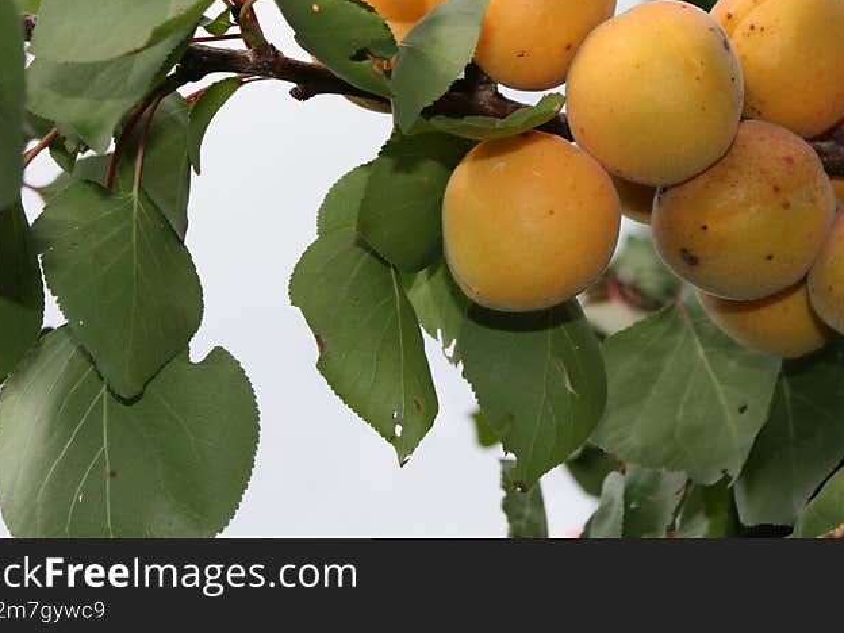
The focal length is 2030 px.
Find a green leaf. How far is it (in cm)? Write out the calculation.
Location: (364, 330)
Edges: (326, 200), (413, 452)
Apparent size = √((413 - 326)² + (452 - 200)²) = 267 px
Physical size ≈ 6.6 cm
Depth = focal length × physical size / apparent size = 2030 × 6.6 / 267 = 50.2 cm
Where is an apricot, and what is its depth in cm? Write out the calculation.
Location: (747, 215)
Edges: (676, 272), (818, 158)
Apparent size = √((818 - 676)² + (272 - 158)²) = 182 px
Physical size ≈ 4.5 cm
Depth = focal length × physical size / apparent size = 2030 × 4.5 / 182 = 50.2 cm
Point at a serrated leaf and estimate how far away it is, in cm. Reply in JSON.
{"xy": [122, 447], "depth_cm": 49.0}
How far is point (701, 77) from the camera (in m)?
0.469
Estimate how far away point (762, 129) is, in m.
0.503
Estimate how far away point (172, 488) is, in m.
0.487
